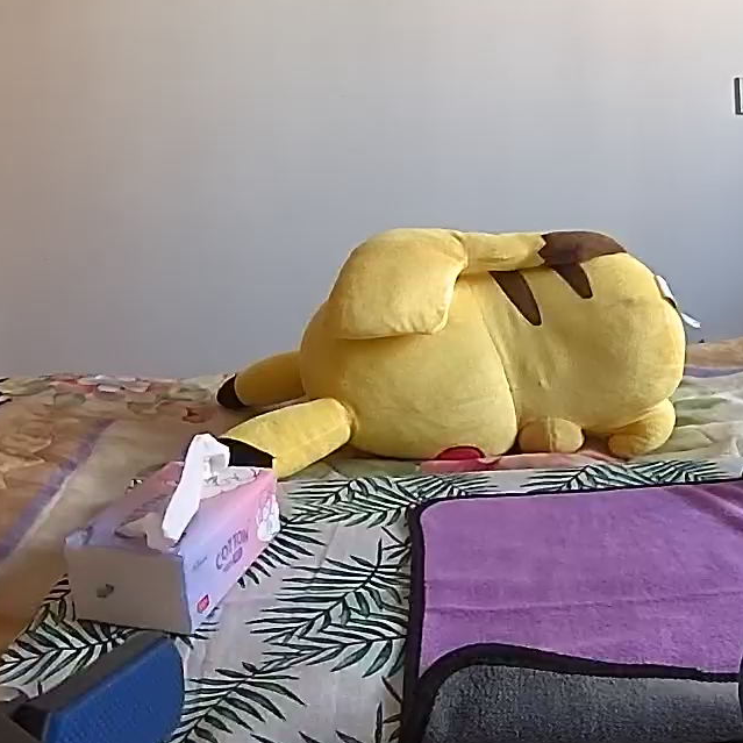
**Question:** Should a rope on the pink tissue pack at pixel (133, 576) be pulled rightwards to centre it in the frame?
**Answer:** yes

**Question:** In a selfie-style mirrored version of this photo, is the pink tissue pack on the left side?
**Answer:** no

